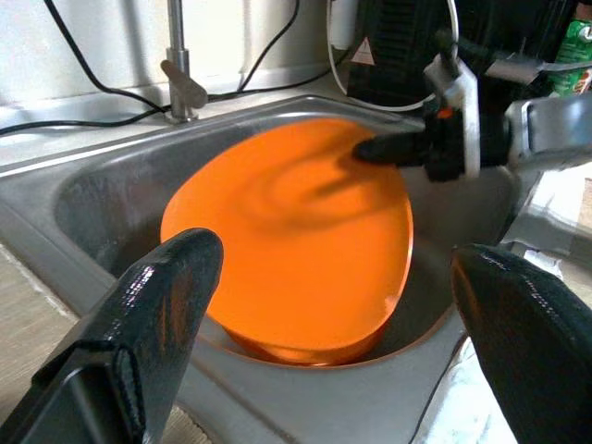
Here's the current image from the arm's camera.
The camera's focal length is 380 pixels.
When the spot at 114,287 and the spot at 25,313 are compared by distance to the camera, the closer is the spot at 114,287.
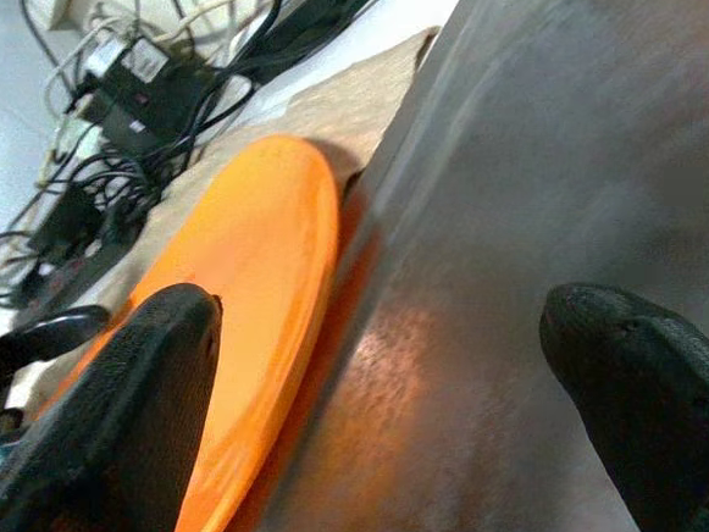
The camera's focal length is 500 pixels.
When the spot at 73,343 and the spot at 155,384 are compared by distance to the camera, the closer is the spot at 155,384.
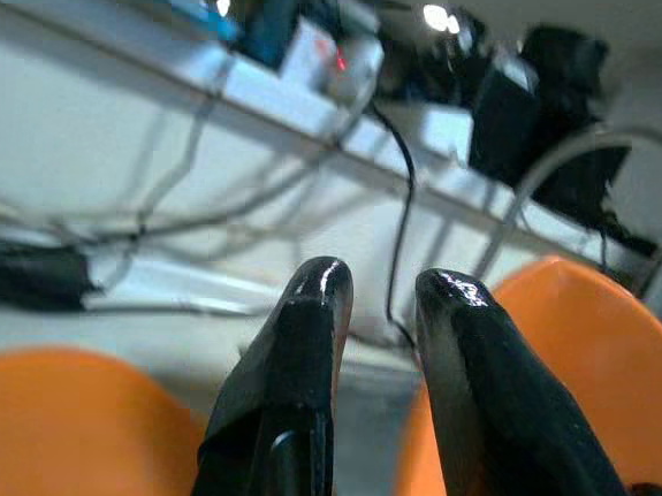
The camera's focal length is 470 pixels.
When the spot at 151,249 and the spot at 2,314 are compared by distance to the camera, the closer is the spot at 2,314.
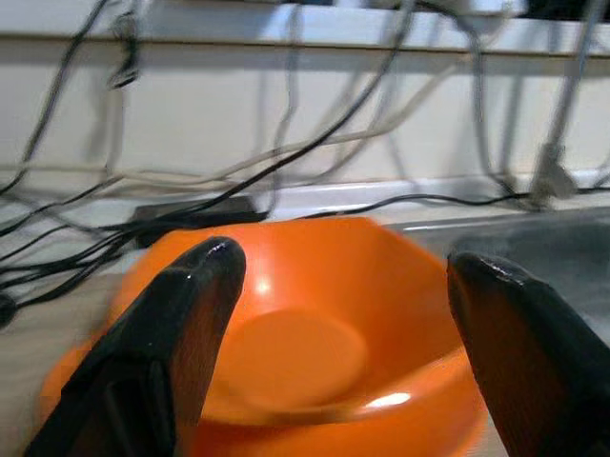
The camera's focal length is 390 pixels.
When the spot at 6,29 and the spot at 56,338 are compared by distance to the camera, the closer is the spot at 56,338.
